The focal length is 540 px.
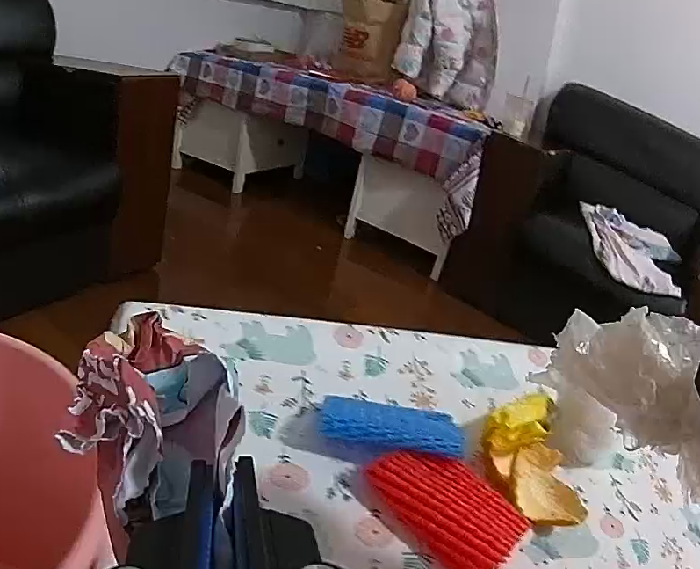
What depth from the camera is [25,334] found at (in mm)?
1024

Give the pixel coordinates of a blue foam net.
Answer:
[390,425]

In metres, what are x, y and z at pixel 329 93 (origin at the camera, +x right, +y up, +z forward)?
(-0.046, 0.650, 1.780)

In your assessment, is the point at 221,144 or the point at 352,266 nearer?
the point at 352,266

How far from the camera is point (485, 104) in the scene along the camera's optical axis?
6.685 feet

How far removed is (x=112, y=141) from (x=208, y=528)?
1208mm

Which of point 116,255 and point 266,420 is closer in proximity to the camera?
point 266,420

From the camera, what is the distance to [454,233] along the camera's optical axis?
1.653 meters

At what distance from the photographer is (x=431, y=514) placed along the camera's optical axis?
26.9cm

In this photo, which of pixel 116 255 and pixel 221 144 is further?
pixel 221 144

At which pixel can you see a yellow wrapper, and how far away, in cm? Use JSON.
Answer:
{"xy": [526, 456], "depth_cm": 33.3}

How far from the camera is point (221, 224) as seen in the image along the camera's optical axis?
1841 mm

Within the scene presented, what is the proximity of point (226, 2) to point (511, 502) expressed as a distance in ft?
7.702

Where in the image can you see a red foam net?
[447, 518]

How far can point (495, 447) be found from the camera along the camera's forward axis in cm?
32.1

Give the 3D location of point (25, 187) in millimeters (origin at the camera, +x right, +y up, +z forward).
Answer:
(-654, 217, 963)

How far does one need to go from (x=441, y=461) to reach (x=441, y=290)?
1.505 meters

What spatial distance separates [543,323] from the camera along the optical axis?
61.19 inches

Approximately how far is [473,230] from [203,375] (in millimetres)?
1575

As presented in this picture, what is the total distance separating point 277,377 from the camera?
36.4 cm
